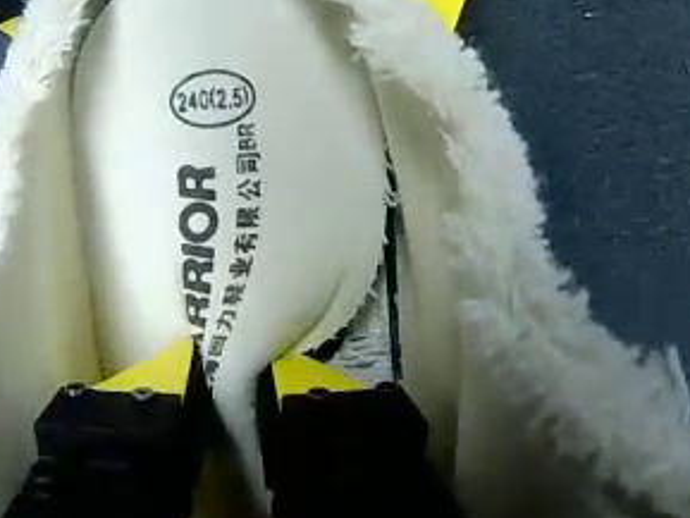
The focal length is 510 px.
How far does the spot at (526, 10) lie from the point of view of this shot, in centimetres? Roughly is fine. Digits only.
10
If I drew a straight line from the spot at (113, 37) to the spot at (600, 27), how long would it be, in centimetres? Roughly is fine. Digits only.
11
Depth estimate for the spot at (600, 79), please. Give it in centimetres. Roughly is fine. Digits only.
10
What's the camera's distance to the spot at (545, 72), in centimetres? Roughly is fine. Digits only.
11
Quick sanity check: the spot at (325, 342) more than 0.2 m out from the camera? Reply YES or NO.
NO
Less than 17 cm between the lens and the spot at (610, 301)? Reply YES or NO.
YES
